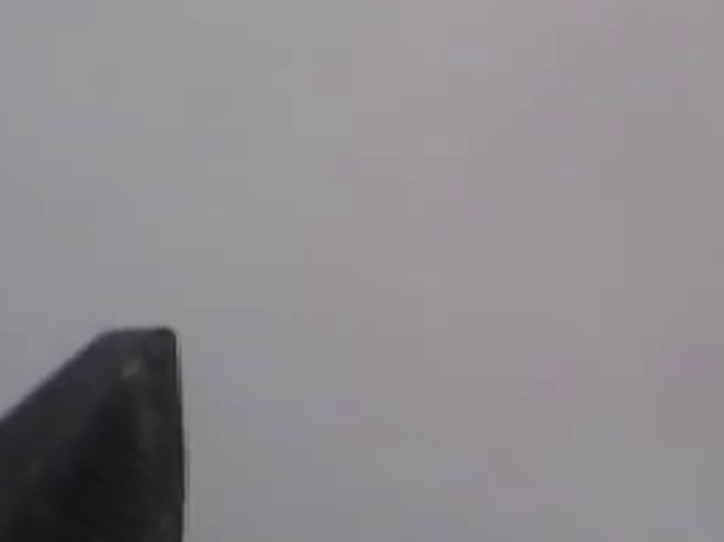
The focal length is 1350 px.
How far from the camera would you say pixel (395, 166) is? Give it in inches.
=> approximately 12.2 inches
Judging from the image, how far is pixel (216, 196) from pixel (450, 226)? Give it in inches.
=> approximately 2.3 inches
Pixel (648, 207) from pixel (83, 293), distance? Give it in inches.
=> approximately 5.7 inches
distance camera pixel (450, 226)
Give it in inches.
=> approximately 12.7 inches
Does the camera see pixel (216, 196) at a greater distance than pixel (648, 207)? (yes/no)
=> no
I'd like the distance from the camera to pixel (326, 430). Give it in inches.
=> approximately 12.5 inches
